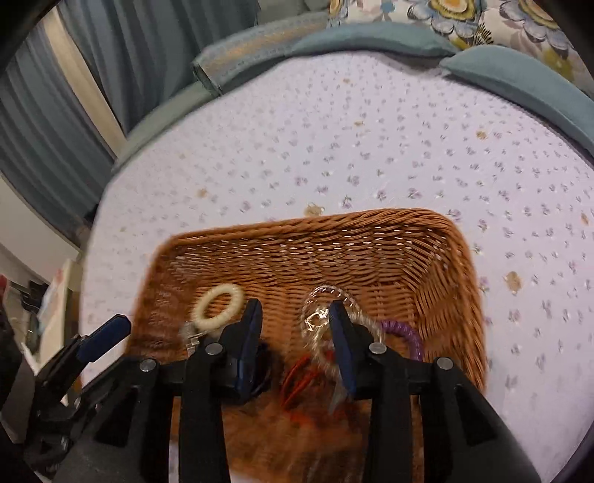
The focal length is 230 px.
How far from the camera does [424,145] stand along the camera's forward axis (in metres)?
0.269

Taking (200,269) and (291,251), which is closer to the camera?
(291,251)

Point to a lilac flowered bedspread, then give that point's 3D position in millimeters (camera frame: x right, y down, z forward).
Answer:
[371,149], at (107, -137, 287)

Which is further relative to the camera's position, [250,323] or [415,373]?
[250,323]

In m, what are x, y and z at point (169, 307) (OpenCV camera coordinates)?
(-0.136, 0.064, 0.213)

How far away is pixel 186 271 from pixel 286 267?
118 mm

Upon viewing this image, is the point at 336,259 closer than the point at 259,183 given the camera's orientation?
Yes

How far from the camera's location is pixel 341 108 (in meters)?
0.382

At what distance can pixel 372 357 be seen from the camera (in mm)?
73

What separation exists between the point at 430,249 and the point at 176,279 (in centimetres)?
24.7

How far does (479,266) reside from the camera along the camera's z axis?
159mm

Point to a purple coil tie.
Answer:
(408, 334)

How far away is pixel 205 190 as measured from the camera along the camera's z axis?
0.359m

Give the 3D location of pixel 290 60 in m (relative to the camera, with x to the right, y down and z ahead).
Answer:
(-0.023, -0.770, 0.709)

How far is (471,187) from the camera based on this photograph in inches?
8.18

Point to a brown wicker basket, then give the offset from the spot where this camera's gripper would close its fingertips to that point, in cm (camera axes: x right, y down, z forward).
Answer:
[438,268], offset (10.1, -2.2, 1.0)

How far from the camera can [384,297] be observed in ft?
0.569

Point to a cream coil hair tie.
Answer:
(218, 307)

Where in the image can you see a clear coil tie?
(323, 320)

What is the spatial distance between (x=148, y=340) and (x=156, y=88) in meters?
2.181

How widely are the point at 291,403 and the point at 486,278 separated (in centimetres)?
19.6

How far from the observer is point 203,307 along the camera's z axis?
0.207 m
